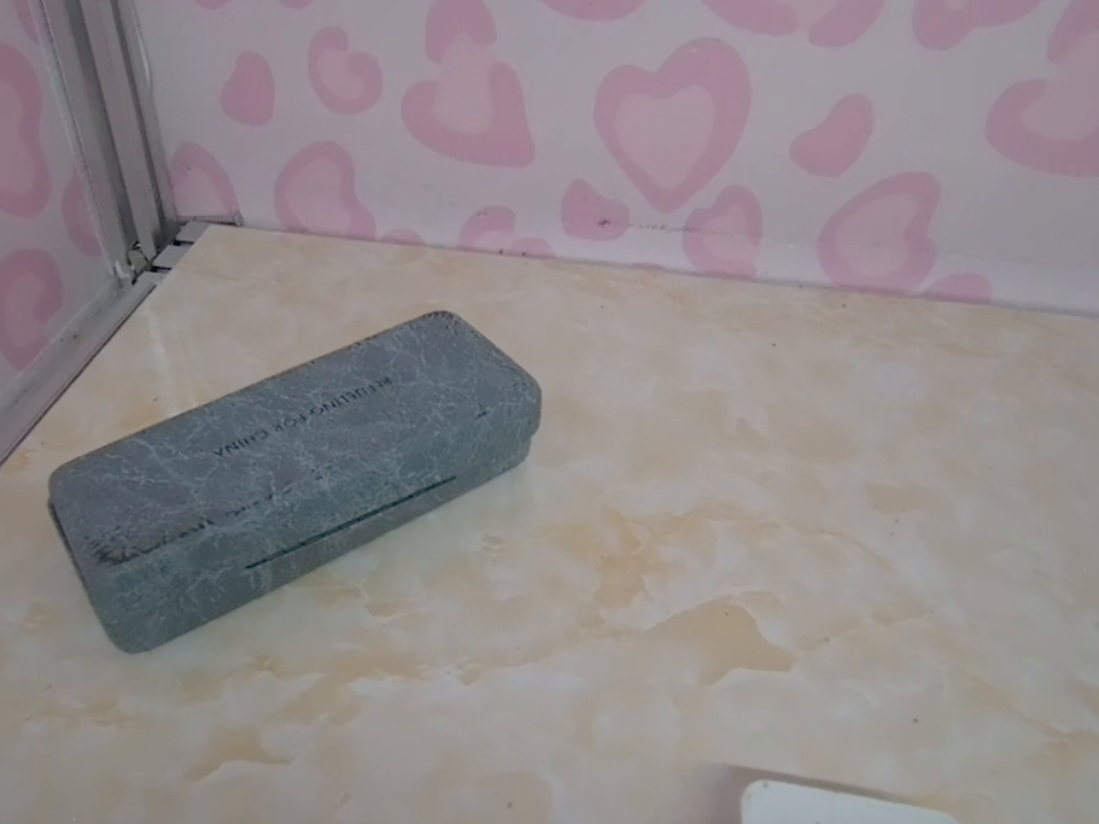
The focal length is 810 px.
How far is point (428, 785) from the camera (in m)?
0.217
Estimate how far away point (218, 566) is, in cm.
24.1
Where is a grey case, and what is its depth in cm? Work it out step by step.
Location: (298, 477)
Edges: (75, 570), (527, 373)
Span in the image = sqrt((527 - 75)^2 + (570 - 373)^2) = 493 px
Real span: about 15.9 cm
Distance = focal length * real span / span in the image = 810 * 15.9 / 493 = 26.1 cm
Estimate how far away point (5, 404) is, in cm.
41.3
